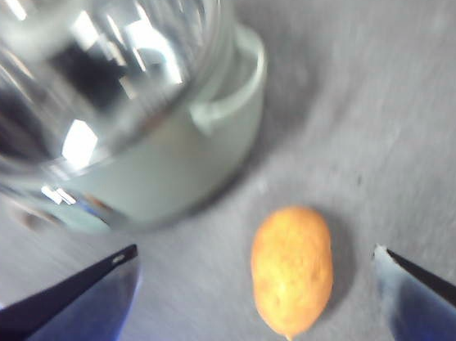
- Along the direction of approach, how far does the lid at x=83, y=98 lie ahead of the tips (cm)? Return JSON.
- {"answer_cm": 27.7}
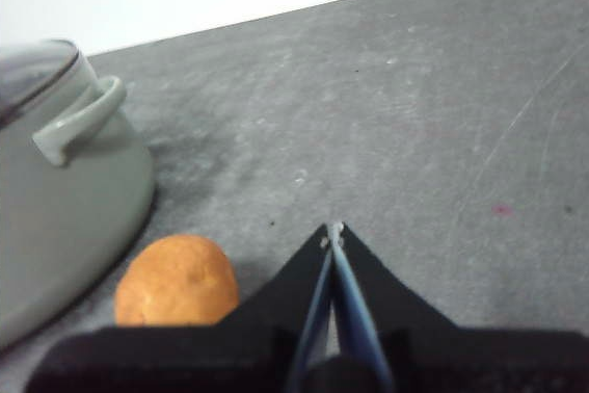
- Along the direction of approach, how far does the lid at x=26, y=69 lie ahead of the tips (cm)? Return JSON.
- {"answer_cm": 29.0}
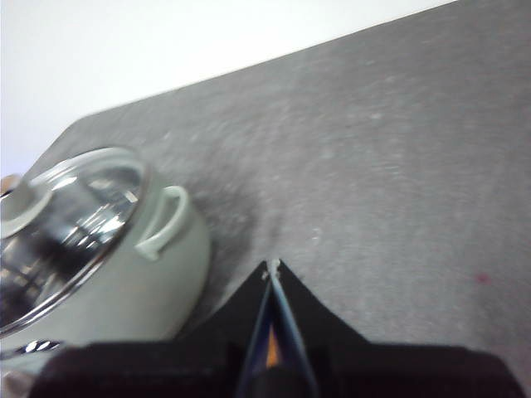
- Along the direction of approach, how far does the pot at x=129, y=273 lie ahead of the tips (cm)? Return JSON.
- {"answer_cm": 15.9}
